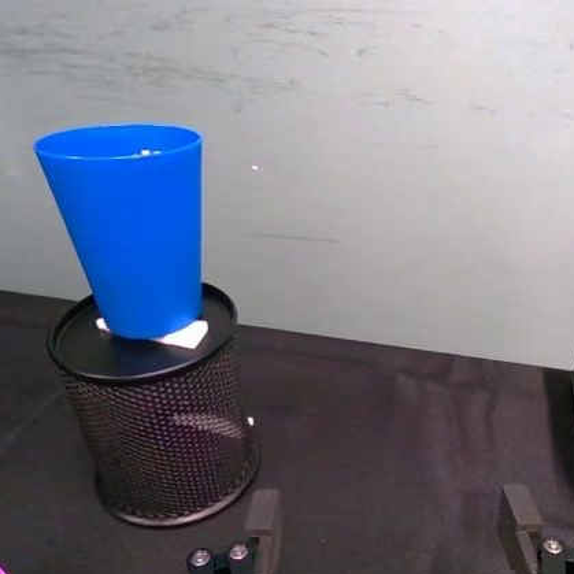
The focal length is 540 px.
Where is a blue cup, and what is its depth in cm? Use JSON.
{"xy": [123, 181], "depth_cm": 19.2}
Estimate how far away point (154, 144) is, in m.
0.238
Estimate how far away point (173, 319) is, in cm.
23.7
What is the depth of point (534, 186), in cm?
62.6
